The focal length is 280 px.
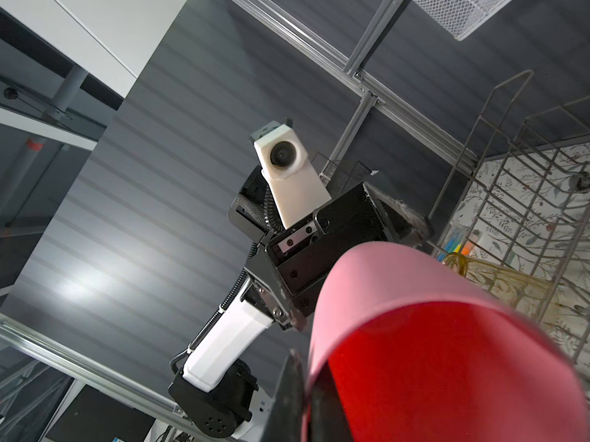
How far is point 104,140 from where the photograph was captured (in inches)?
28.99

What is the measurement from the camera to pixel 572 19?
0.381 metres

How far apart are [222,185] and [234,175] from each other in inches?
1.61

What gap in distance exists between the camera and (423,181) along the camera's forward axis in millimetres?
846

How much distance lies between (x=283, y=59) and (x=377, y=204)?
704 mm

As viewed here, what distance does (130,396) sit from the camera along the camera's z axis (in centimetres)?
76.5

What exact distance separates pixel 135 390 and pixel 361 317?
0.928 meters

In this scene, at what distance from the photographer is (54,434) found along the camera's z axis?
76.2cm

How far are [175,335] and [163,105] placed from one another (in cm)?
59.1

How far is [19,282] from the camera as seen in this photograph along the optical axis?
0.736m

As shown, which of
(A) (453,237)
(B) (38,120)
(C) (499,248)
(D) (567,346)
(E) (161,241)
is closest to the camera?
(D) (567,346)

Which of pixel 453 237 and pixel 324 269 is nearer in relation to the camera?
pixel 324 269

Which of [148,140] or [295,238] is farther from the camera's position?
[148,140]

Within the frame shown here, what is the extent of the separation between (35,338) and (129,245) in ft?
1.006

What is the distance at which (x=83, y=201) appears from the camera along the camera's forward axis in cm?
73.9

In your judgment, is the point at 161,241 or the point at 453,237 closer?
the point at 453,237

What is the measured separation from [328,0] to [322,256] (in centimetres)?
63.5

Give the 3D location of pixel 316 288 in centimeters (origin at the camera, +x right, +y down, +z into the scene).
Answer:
(1.9, 5.4, 23.8)

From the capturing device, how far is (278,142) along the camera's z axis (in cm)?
21.0

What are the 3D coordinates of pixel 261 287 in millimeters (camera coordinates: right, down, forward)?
(-26, 48, 220)

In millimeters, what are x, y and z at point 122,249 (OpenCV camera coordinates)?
(-457, 70, 761)

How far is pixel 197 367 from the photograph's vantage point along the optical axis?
1.374 feet

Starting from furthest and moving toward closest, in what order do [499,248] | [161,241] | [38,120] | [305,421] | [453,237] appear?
[38,120] → [161,241] → [453,237] → [499,248] → [305,421]
